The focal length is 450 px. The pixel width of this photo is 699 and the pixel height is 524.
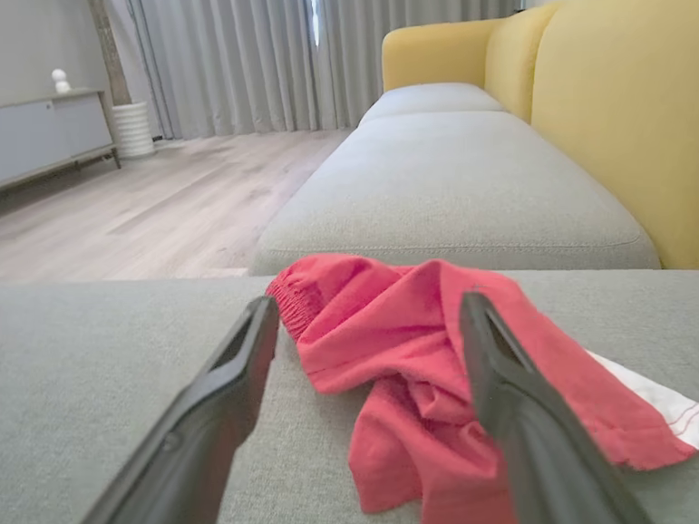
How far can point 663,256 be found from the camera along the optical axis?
22.52 inches

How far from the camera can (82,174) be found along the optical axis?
2.849 meters

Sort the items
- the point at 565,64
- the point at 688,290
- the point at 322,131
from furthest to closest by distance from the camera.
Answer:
the point at 322,131 > the point at 565,64 > the point at 688,290

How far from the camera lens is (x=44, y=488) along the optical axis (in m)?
0.225

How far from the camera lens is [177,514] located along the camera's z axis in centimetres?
6.1

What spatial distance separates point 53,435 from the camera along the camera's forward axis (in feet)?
0.847

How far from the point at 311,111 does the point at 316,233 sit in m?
3.179

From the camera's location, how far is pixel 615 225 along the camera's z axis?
57.8 cm

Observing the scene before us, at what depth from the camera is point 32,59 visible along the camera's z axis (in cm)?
263.8

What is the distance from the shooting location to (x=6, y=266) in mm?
1553

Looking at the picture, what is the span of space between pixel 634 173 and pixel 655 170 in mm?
65

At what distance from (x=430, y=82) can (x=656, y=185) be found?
217.5 cm

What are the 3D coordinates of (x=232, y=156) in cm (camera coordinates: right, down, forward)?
(-75.2, -68.0, 292.4)

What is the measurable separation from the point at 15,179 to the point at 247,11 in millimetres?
2072

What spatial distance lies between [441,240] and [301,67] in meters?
3.263

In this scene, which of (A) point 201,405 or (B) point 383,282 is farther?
(B) point 383,282

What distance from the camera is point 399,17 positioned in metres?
3.208

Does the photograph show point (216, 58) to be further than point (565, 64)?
Yes

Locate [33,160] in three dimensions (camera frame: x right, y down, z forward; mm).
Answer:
(-1575, -505, 2261)

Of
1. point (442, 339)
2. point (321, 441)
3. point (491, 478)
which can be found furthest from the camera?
point (321, 441)

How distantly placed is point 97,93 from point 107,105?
0.096 meters

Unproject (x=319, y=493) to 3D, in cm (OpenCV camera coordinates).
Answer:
(-1.4, 10.8, 20.6)

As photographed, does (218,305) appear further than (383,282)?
Yes
